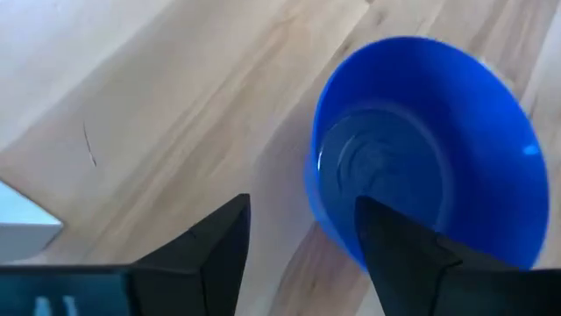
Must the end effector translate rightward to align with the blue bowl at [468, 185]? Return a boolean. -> true
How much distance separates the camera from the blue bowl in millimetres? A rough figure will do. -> 160 millimeters
